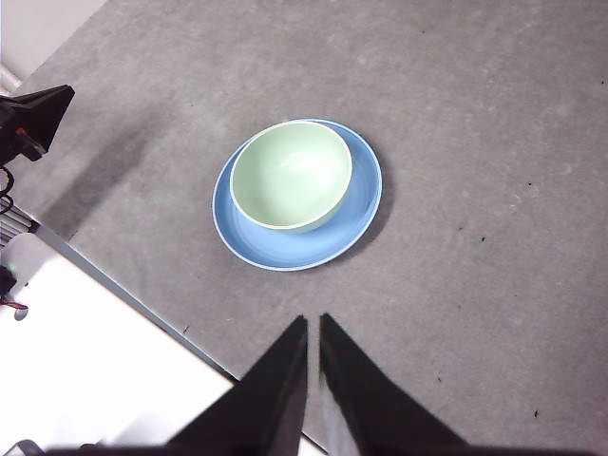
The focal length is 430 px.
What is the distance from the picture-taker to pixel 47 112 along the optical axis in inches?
19.55

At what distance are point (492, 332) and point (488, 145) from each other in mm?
210

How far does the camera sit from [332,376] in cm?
9.2

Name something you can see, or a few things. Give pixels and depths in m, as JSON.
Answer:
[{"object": "grey table", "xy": [494, 142], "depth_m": 0.486}, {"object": "bowl", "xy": [290, 175], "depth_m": 0.515}, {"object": "plate", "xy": [327, 243], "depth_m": 0.470}]

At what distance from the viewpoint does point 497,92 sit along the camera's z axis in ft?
1.686

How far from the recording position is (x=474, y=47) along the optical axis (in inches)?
21.64

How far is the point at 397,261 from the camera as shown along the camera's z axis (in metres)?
0.450

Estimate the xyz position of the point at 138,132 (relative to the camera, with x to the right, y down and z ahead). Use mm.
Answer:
(-248, -135, 615)

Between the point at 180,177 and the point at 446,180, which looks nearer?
the point at 446,180

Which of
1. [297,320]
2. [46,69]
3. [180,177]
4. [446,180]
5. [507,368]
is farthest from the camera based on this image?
[46,69]

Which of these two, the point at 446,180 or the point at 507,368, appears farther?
the point at 446,180

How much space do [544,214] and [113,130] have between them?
1.880 feet

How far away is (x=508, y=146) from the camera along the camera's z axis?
48.0cm

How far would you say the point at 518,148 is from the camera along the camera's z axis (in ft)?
1.564

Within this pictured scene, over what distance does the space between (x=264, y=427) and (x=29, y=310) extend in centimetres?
57.2

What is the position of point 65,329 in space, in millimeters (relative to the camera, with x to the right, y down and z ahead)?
(-289, 120, 505)

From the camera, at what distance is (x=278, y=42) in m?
0.632

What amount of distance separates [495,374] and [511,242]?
0.431 ft
